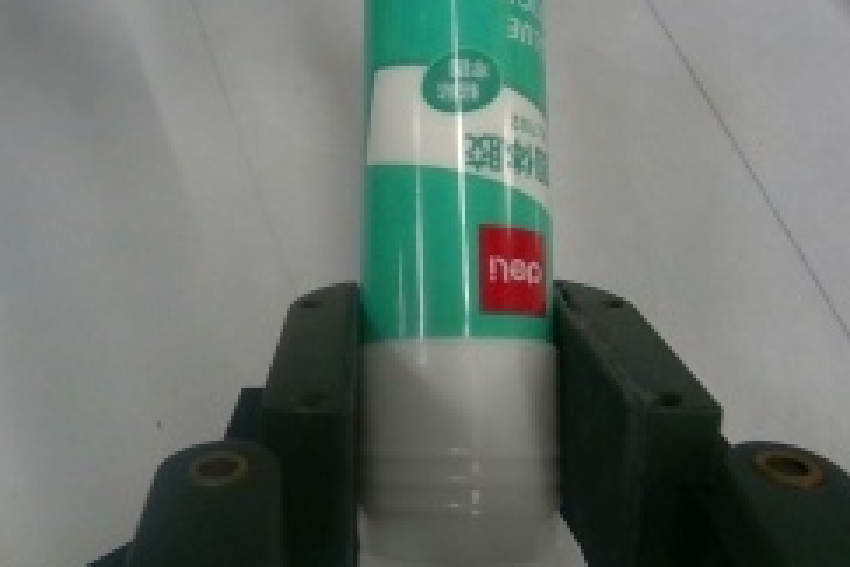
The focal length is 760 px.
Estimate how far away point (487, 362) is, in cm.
7.4
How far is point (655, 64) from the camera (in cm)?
15.5
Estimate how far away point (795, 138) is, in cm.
14.7
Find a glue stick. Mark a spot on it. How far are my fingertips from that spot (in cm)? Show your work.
Where the fingertips would meet: at (447, 348), depth ~ 11.2 cm
Glue stick: at (456, 225), depth ~ 7.5 cm
Forward = object depth - fingertip depth = 7.5 - 11.2 = -3.7 cm
Right of the fingertips ~ -0.2 cm
Down from the fingertips ~ -1.4 cm
Straight-line distance = sqrt(forward**2 + right**2 + down**2) = sqrt((-3.7)**2 + (-0.2)**2 + (-1.4)**2) = 4.0 cm
